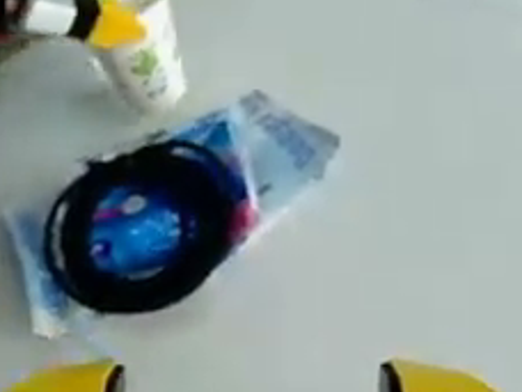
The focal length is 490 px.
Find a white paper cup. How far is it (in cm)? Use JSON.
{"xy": [145, 69], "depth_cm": 35.7}
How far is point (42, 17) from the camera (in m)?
0.26
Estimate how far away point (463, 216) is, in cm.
25.8
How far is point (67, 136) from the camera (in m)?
0.41
